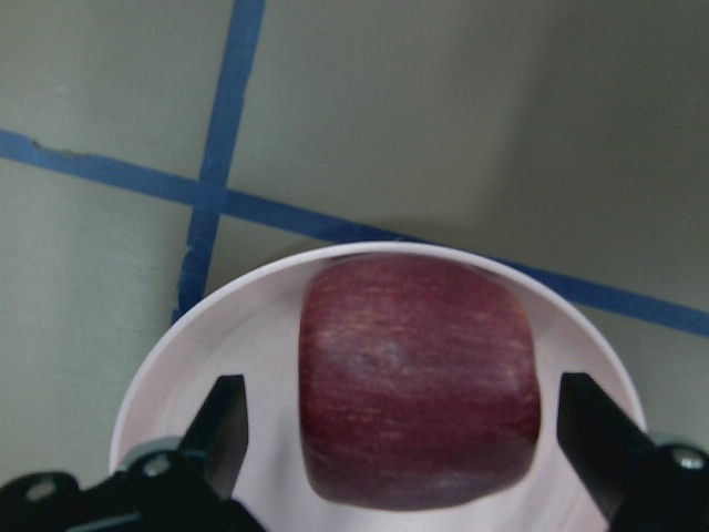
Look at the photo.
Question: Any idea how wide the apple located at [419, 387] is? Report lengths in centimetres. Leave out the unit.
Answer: 6

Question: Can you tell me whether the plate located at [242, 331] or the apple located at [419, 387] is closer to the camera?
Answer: apple

